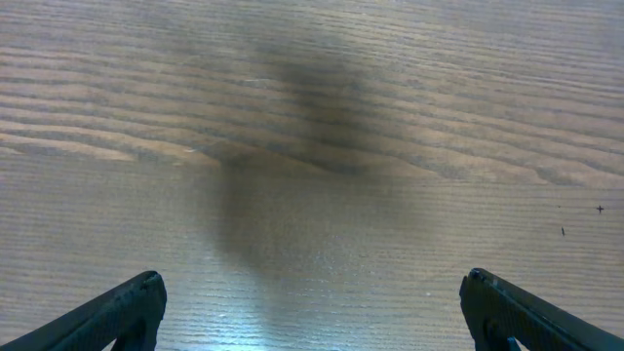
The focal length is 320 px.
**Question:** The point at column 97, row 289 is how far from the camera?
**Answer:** 20.0 cm

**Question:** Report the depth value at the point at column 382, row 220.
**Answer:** 22.5 cm

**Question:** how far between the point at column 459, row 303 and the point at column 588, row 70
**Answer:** 23.2 cm

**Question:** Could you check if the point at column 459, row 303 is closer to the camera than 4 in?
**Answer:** nope

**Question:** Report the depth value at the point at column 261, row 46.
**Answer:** 25.1 cm

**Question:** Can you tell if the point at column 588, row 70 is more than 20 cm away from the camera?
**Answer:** yep

